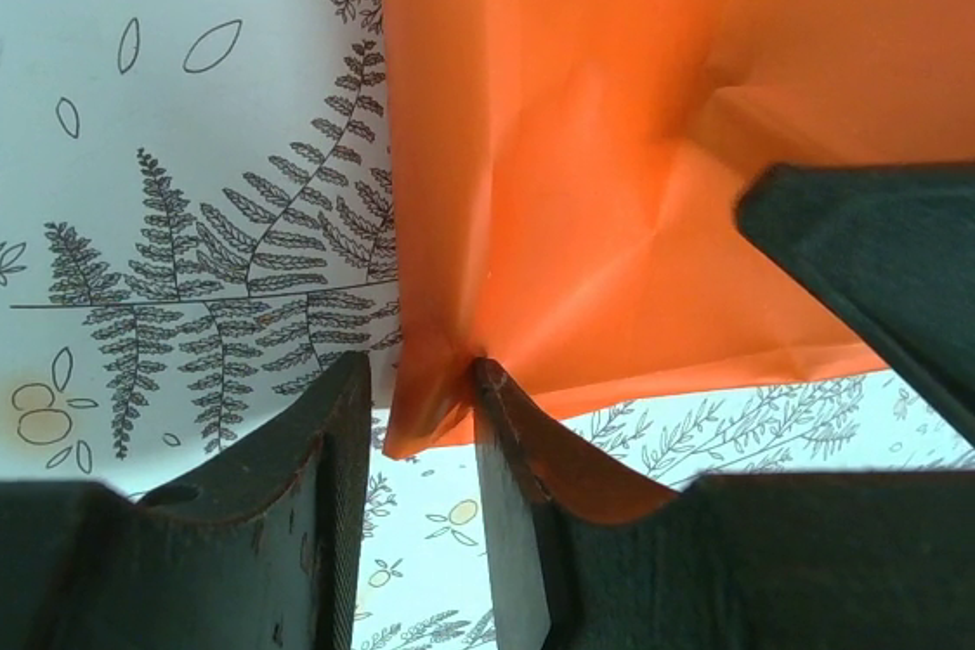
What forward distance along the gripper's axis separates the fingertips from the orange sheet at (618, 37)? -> About 52 mm.
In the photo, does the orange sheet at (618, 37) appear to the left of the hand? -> no
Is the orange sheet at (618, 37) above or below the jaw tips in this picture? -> Above.
